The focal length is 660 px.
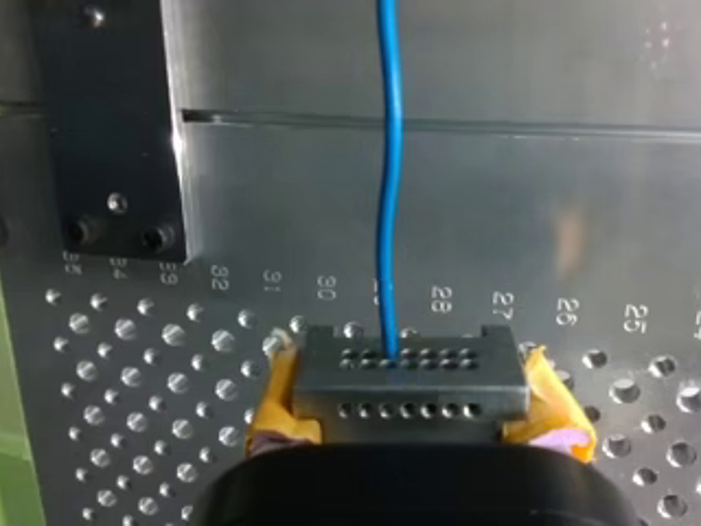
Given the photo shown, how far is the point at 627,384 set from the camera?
0.666 ft

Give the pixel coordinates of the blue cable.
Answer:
(391, 165)

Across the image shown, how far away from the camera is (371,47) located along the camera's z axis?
0.648ft

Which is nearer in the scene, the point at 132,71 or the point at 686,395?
the point at 686,395

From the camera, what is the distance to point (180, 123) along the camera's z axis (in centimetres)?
22.3

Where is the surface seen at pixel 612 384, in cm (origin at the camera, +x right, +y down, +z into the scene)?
(8.3, 3.9, 20.4)

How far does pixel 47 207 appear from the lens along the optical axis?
0.823ft

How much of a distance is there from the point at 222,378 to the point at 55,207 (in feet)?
0.28

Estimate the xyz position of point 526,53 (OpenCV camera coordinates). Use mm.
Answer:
(50, -59, 184)

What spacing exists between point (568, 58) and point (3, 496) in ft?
0.98

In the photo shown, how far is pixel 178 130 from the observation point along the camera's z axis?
0.729ft

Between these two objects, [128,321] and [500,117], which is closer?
[500,117]

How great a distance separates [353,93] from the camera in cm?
20.3

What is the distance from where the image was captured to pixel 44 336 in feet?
0.89

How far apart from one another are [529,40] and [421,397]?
11.8 centimetres

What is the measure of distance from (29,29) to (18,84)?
19 millimetres

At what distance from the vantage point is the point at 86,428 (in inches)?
10.96

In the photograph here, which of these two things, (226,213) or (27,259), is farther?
(27,259)
